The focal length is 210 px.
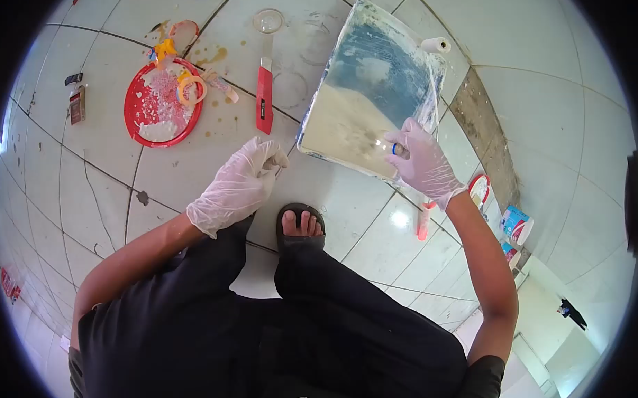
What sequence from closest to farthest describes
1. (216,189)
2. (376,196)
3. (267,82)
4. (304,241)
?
(216,189) → (267,82) → (304,241) → (376,196)

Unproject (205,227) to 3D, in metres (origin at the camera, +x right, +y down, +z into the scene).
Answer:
(-0.128, 0.031, 0.214)

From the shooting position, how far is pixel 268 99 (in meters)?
0.363

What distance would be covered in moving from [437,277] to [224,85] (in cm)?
112.5

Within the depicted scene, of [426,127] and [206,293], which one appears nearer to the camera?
[206,293]

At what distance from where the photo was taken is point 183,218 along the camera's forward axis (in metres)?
0.207

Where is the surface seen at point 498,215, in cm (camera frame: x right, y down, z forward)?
(98.7, 8.3, 85.9)

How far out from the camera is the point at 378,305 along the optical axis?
29.1 cm

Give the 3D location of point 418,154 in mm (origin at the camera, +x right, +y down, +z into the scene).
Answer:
(146, -66, 285)

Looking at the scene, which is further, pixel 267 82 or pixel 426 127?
pixel 426 127

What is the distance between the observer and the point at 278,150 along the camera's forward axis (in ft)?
0.955

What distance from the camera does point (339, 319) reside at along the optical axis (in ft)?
0.966

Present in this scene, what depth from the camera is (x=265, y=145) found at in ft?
0.889

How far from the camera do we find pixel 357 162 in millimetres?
450

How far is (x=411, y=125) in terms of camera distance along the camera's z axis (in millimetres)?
306

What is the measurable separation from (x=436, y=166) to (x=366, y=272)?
495mm

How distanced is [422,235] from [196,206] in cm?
65.7

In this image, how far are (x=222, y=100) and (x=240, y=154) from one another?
0.611 feet

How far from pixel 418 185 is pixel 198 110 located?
0.408 meters

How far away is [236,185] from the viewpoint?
23.2 cm

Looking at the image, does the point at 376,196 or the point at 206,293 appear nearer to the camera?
the point at 206,293

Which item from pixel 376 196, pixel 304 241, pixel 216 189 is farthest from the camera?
pixel 376 196

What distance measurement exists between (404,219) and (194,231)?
581 millimetres
